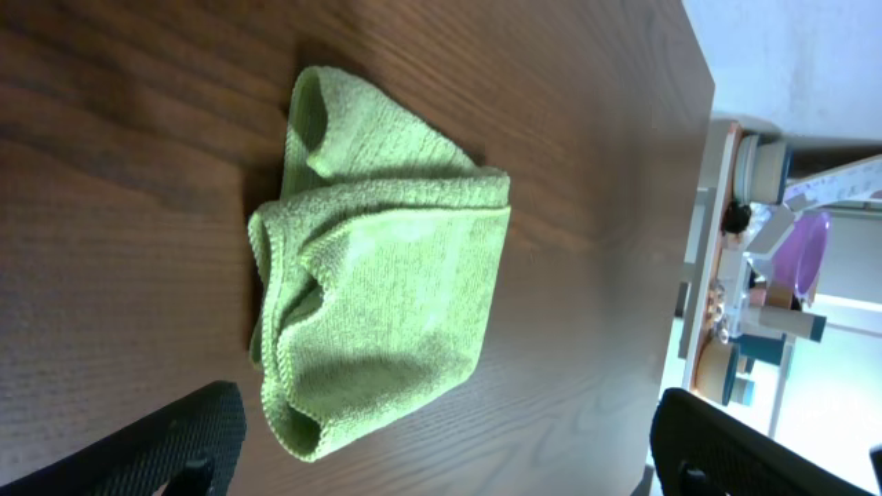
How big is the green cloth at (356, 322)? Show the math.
True size ≈ 14.8 cm
Opposite edges: (329, 453), (402, 109)
Size in the image = √((402 - 329)² + (453 - 109)²) = 352 px
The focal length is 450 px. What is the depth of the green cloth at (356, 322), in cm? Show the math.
Depth = focal length × true size / size in the image = 450 × 14.8 / 352 = 18.9 cm
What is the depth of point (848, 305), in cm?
261.6
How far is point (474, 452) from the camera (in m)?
0.350
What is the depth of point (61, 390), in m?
0.138
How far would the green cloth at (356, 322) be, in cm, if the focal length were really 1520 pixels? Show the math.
Depth = focal length × true size / size in the image = 1520 × 14.8 / 352 = 63.9 cm
